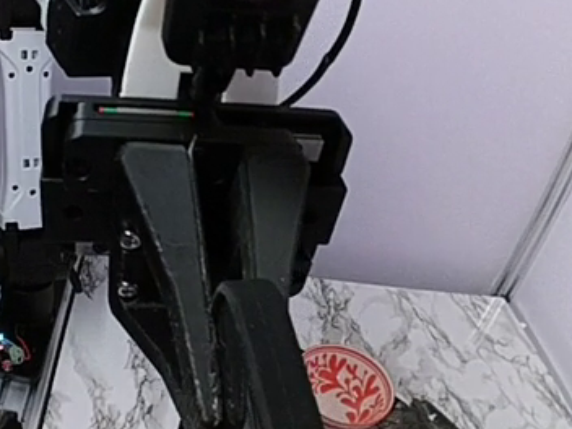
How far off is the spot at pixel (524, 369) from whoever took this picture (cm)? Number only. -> 79.0
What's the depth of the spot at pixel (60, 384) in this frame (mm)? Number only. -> 545
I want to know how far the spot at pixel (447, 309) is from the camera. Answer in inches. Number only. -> 34.3
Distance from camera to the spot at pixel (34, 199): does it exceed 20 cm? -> Yes
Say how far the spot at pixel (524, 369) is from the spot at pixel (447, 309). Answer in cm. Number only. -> 15.9
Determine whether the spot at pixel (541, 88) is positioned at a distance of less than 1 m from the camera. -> Yes
